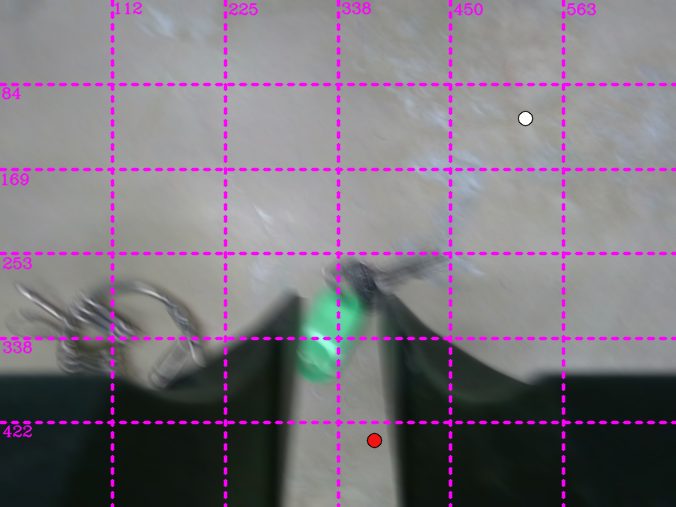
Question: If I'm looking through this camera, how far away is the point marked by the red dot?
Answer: 197 millimetres

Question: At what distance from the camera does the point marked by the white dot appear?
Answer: 170 millimetres

